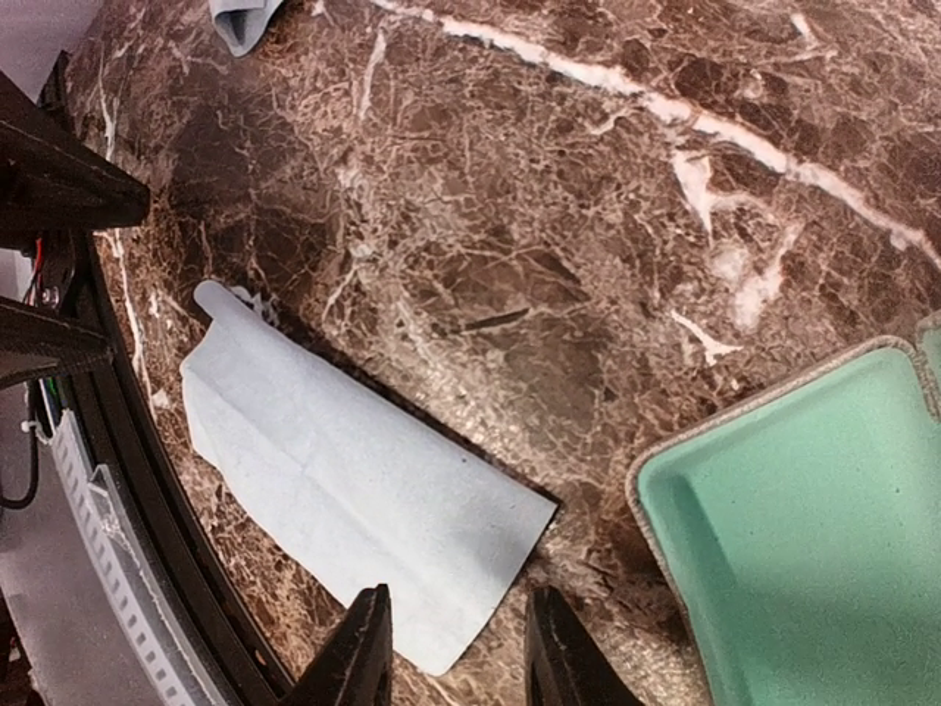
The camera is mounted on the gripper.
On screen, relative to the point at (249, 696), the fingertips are higher.
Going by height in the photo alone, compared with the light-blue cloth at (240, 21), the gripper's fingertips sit lower.
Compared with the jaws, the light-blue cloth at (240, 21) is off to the left.
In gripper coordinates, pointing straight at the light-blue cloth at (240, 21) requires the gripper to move up.
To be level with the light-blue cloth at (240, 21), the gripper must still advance 15.3 cm.
